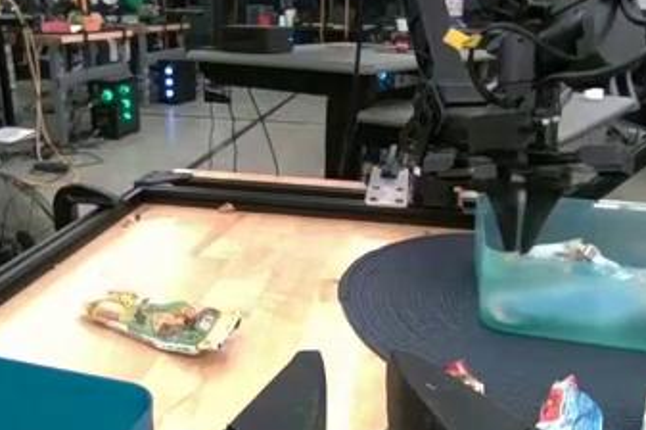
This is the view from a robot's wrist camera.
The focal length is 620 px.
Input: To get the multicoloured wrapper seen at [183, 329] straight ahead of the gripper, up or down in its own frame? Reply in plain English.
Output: Go down.
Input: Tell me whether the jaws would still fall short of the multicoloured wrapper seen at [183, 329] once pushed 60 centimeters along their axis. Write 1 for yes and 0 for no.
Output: 0
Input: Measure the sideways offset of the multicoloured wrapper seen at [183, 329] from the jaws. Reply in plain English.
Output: 9.3 centimeters to the left, roughly.
